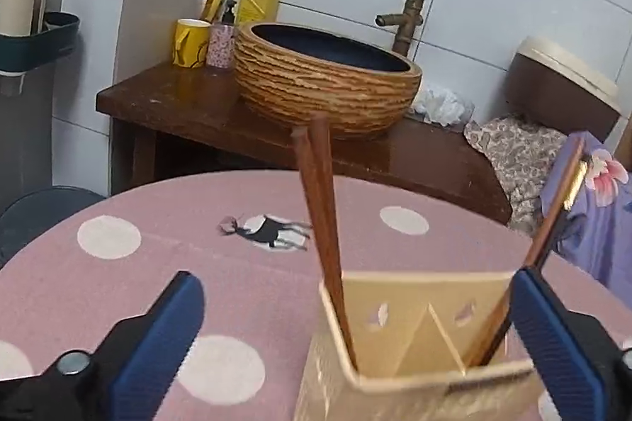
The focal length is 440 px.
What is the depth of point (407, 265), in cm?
50.2
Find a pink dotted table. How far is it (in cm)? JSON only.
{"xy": [190, 225], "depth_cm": 45.6}
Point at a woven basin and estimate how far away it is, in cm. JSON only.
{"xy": [328, 87], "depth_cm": 71.2}
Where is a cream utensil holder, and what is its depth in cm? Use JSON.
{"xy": [406, 395], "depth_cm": 16.6}
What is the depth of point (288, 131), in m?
0.77
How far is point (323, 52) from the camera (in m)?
1.01
